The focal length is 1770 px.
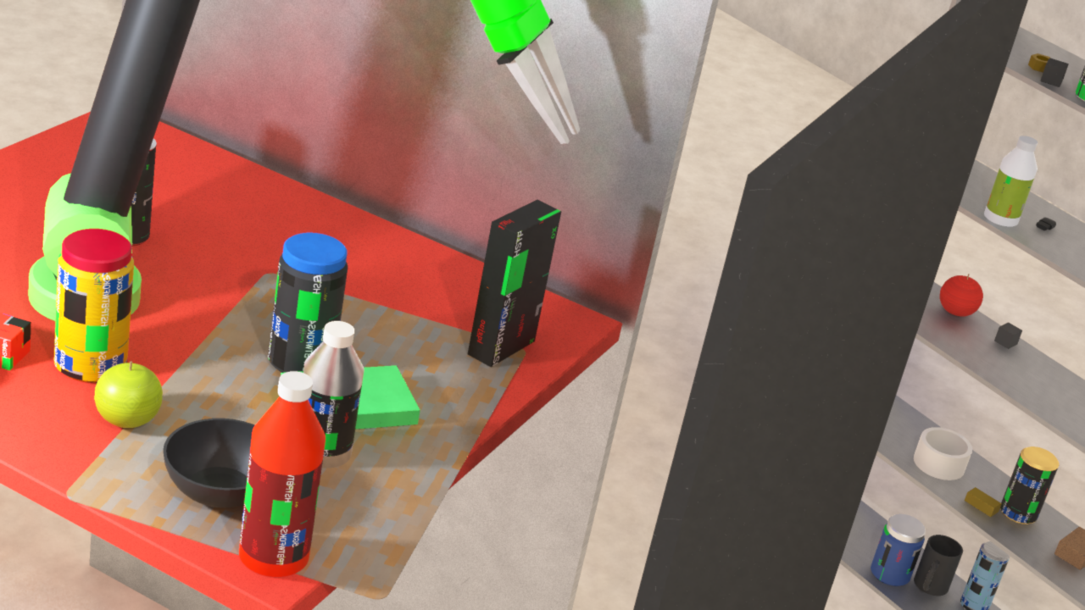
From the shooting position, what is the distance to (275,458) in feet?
5.243

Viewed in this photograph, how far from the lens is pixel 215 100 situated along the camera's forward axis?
239.4cm

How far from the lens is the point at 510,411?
6.483 feet

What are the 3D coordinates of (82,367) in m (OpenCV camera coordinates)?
(-0.485, 0.066, 1.865)

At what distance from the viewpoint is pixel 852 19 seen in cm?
526.2

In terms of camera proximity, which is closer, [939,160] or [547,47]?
[939,160]

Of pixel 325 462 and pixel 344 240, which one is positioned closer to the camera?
pixel 325 462

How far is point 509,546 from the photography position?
244.3 centimetres

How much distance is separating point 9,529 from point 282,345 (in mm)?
1226

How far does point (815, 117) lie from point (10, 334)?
11.525ft

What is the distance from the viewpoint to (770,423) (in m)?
1.494

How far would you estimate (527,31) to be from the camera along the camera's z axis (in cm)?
194.8

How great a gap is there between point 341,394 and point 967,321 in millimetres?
1612

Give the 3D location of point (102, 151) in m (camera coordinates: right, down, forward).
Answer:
(-0.469, -0.164, 1.889)

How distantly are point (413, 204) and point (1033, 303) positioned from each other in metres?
2.430

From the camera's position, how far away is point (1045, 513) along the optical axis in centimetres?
306.5

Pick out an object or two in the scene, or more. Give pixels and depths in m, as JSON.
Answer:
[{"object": "bowl", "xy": [210, 460], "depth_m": 1.787}, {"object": "jar", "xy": [93, 303], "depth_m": 1.826}]
